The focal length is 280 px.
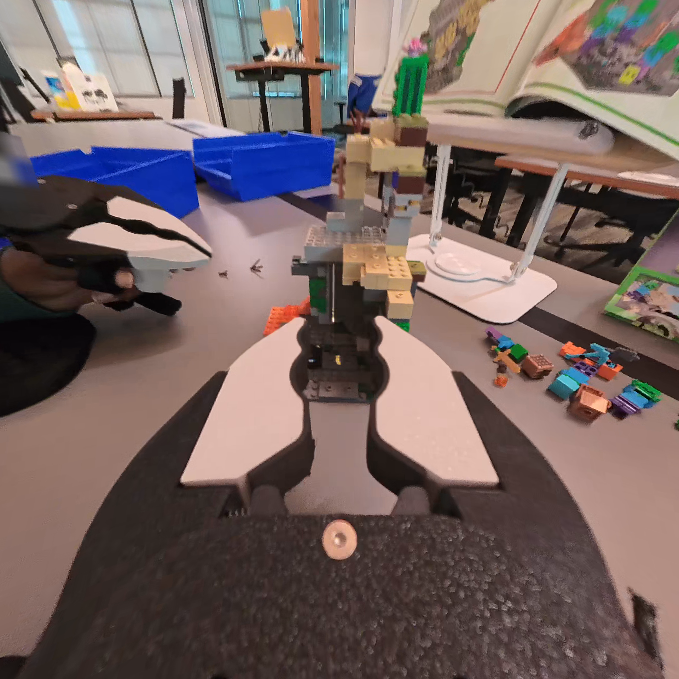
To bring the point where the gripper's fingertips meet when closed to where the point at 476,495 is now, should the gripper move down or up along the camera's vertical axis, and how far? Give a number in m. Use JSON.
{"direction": "down", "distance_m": 0.041}

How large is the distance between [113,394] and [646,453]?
0.409 m

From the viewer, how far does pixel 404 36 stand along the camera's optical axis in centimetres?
35.9

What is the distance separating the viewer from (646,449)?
8.12 inches

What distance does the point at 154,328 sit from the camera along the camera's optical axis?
11.91 inches

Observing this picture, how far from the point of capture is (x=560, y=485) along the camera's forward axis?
0.062 metres

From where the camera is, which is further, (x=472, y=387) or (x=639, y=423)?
(x=639, y=423)

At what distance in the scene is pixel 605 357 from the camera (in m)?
0.245

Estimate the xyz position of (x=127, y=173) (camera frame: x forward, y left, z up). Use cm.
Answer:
(41.0, 30.6, 23.9)

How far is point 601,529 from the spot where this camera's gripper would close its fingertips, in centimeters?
19.6

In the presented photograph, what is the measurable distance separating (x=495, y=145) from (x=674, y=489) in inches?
12.65

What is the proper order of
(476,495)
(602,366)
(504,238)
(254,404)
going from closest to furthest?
(476,495), (254,404), (602,366), (504,238)

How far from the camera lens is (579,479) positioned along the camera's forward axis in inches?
7.44

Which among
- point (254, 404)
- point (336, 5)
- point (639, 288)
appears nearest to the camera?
point (254, 404)

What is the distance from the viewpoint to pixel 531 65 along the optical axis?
235 millimetres

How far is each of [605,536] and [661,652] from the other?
4.6 cm

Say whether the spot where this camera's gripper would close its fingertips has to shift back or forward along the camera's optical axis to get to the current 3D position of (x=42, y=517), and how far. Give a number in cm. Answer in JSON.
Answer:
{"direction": "forward", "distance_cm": 2.3}

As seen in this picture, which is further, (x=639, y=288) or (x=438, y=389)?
(x=639, y=288)

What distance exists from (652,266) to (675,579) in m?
0.284

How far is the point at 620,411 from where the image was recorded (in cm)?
22.7

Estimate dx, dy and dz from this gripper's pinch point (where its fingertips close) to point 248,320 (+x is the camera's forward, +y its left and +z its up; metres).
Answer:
(0.171, 0.101, 0.013)

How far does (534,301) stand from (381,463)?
1.198ft

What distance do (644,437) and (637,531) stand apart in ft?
0.270

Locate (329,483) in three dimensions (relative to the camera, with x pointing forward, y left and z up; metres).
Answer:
(0.185, 0.007, -0.093)

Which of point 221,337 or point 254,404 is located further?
point 221,337

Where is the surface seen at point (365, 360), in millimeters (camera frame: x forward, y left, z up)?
(264, -24, -19)

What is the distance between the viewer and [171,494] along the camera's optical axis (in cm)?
6.0
